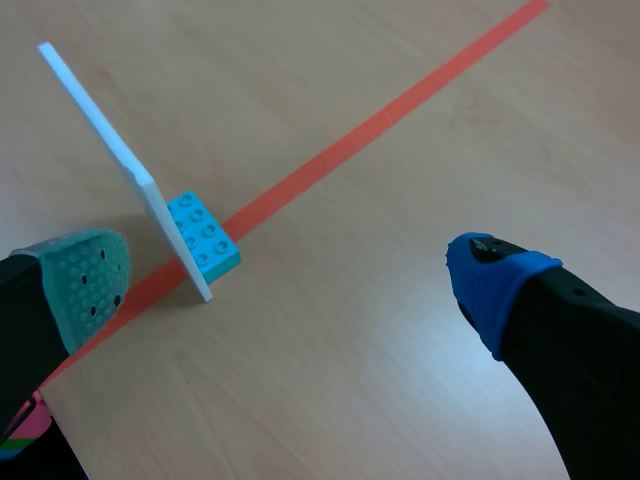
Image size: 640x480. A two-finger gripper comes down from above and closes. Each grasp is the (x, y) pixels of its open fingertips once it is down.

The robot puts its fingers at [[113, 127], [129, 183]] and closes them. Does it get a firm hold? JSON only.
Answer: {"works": false, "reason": "too_narrow"}

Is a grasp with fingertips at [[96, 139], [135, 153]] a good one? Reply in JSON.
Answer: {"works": false, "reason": "too_narrow"}

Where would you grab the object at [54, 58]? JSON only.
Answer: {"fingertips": [[96, 173], [150, 142]]}

